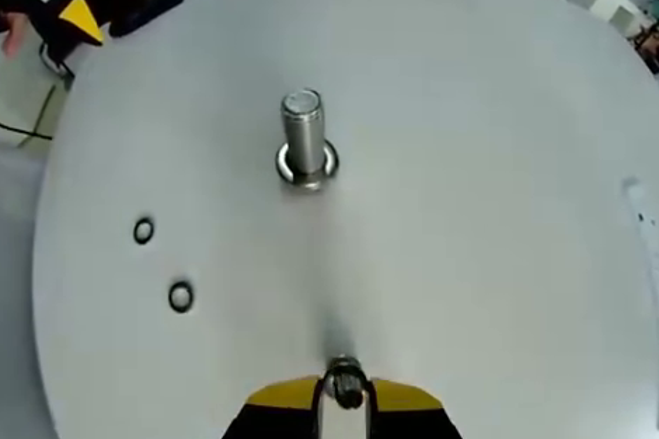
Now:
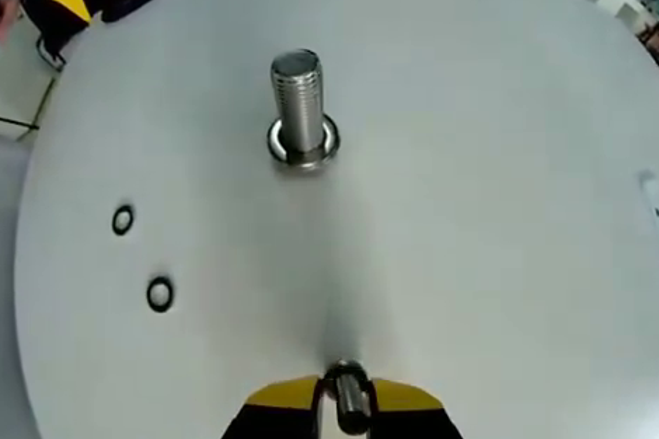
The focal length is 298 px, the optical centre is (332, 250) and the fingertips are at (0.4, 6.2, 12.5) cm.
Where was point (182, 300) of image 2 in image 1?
[201, 303]
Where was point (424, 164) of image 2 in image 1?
[415, 180]
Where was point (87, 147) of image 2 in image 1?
[103, 160]
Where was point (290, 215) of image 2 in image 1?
[296, 229]
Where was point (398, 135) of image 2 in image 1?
[392, 153]
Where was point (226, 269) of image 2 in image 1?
[239, 276]
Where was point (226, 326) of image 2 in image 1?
[239, 327]
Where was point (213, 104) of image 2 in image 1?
[223, 124]
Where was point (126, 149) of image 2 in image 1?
[142, 163]
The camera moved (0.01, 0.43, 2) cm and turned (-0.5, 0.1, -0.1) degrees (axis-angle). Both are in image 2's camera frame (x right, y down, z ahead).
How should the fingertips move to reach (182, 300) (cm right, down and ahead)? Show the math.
In image 1: (201, 303)
Lens distortion: too large to triangulate
Depth ~ 13.9 cm
Right of the camera ~ -7.7 cm
Down from the camera ~ 2.6 cm
Offset = (right, down, depth) - fingertips = (-7.7, 2.6, 13.9) - (0.4, 6.2, 12.5) = (-8.1, -3.6, 1.4) cm
Between the fingers? no
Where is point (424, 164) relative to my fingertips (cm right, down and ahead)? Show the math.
In image 1: (415, 180)
Lens distortion: too large to triangulate
Depth ~ 15.8 cm
Right of the camera ~ 5.2 cm
Down from the camera ~ -4.9 cm
Offset = (right, down, depth) - fingertips = (5.2, -4.9, 15.8) - (0.4, 6.2, 12.5) = (4.8, -11.1, 3.3) cm
Between the fingers? no
